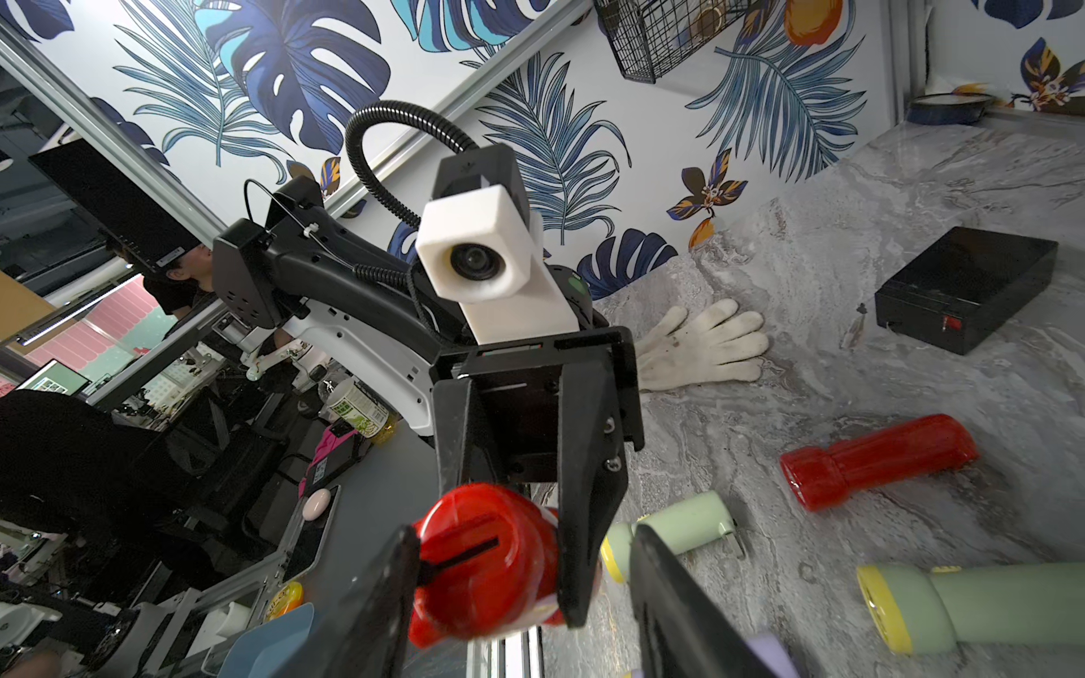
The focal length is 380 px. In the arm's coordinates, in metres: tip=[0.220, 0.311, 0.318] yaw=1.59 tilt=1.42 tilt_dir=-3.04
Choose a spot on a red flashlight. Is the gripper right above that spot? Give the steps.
Red flashlight: pixel (924, 446)
Going straight down, the gripper lands at: (535, 555)
Error right in the picture ≈ 0.191 m
Error up in the picture ≈ 0.141 m
Picture right, in the arm's axes = (cos(yaw), sin(yaw)) = (cos(1.59), sin(1.59)) = (-0.019, 1.000)
Picture up, in the arm's axes = (-sin(yaw), cos(yaw)) = (-1.000, -0.019)
Move = error right × picture right + error up × picture up = 0.191 × (-0.019, 1.000) + 0.141 × (-1.000, -0.019) = (-0.145, 0.188) m
Target = tip + move = (0.220, 0.311) + (-0.145, 0.188) = (0.075, 0.499) m
Distance to move = √((-0.145)² + 0.188²) = 0.237 m
Lined up (within 0.02 m)? 0.237 ≥ 0.02, so no
